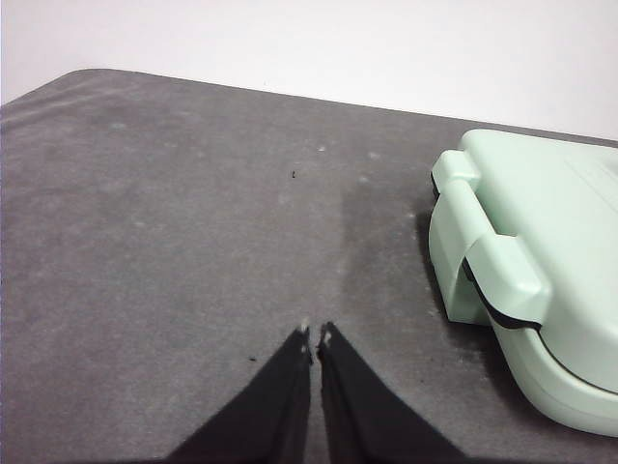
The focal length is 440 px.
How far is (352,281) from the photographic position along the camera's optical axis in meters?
0.33

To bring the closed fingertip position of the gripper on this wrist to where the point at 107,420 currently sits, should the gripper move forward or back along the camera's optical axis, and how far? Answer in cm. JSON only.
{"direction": "forward", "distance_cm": 9.1}

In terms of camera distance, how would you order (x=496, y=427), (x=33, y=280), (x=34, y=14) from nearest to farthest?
1. (x=496, y=427)
2. (x=33, y=280)
3. (x=34, y=14)

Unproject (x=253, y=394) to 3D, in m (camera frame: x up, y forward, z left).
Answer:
(-0.031, 0.084, 0.012)

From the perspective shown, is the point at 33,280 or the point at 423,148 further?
the point at 423,148

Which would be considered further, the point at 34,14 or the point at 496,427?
the point at 34,14

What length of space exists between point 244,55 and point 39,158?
1.133ft

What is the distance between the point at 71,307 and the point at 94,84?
0.46m

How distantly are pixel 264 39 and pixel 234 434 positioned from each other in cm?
65.6

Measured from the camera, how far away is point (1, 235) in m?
0.32

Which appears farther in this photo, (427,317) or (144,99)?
(144,99)

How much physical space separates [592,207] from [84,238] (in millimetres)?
350

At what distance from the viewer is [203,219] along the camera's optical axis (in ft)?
1.21

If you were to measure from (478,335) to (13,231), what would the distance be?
340mm

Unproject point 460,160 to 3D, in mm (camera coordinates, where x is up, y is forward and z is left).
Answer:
(55, 341, -112)

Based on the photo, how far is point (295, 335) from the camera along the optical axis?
0.362 feet

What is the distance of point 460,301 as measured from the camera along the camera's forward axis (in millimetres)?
286

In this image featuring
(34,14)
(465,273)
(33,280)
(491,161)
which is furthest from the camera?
(34,14)

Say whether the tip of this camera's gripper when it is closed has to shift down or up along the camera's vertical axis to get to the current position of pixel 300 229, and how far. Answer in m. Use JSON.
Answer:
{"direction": "up", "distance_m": 0.032}

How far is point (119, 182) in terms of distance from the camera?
0.40 meters

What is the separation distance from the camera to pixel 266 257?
337mm

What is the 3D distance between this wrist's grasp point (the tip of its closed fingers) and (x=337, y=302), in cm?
18.4

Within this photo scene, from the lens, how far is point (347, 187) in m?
0.45

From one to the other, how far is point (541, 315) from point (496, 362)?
0.241 ft

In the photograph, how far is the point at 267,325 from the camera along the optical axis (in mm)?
279

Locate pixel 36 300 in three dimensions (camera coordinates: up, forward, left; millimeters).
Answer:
(-42, 272, 173)

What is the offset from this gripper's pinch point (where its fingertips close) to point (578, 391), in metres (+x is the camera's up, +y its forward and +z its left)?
(-0.044, 0.080, -0.120)
